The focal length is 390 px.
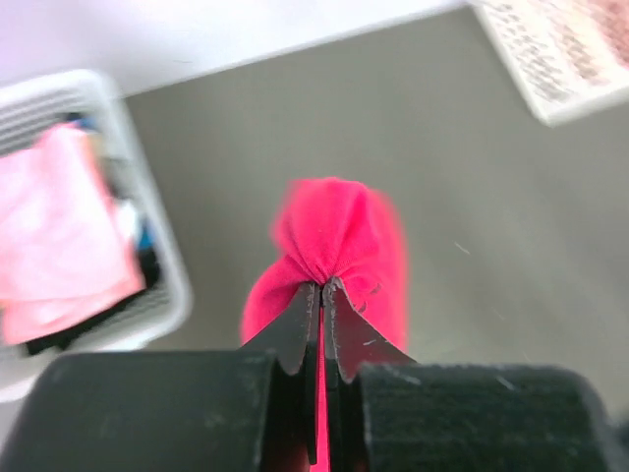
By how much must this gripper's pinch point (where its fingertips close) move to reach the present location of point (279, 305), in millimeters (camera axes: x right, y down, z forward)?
(-16, 8, 0)

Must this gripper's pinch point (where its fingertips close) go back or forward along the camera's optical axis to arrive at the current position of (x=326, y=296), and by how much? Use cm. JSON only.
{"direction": "back", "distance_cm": 2.9}

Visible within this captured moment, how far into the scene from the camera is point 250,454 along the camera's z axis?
33mm

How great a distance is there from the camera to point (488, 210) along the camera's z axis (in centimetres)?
59.2

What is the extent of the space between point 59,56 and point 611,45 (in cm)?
86.8

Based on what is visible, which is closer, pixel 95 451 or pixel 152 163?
pixel 95 451

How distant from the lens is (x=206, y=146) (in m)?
0.576

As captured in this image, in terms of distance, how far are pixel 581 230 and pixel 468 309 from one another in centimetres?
23.3

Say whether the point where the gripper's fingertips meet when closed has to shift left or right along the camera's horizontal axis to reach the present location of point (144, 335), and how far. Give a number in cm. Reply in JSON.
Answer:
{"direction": "left", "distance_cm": 18.8}

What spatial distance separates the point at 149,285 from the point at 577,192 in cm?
65.4

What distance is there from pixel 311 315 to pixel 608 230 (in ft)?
2.240

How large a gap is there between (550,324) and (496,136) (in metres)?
0.305

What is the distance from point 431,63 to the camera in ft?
2.113

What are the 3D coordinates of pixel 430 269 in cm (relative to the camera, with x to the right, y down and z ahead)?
(16.3, 4.9, 56.3)

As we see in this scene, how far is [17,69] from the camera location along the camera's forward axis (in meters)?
0.474

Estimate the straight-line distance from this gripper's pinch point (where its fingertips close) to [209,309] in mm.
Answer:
411

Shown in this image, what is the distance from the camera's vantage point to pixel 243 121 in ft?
1.935

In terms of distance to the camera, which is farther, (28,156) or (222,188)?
(222,188)

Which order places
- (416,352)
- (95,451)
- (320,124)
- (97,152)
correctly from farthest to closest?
(320,124)
(416,352)
(97,152)
(95,451)

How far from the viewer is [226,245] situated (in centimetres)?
54.5

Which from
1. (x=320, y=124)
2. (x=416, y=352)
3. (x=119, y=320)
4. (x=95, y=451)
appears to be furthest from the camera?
(x=320, y=124)

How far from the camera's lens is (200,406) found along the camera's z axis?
0.031 meters

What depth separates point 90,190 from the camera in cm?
43.3

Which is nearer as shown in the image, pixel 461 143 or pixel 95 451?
pixel 95 451

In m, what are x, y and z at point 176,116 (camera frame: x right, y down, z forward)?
(-0.218, -0.183, 0.582)

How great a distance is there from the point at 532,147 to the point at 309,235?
0.611 m

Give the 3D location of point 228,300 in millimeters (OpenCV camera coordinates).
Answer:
(-125, 88, 528)
